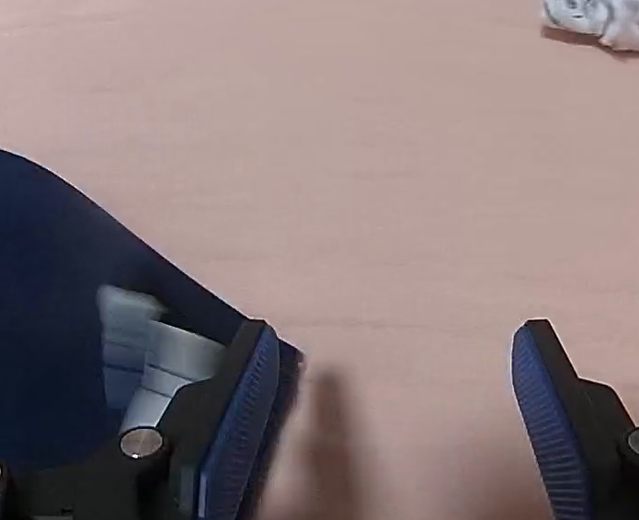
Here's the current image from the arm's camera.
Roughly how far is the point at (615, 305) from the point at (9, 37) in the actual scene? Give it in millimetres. 264mm
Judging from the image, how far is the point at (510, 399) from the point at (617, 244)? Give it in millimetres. 53mm
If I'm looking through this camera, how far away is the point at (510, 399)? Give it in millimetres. 133mm
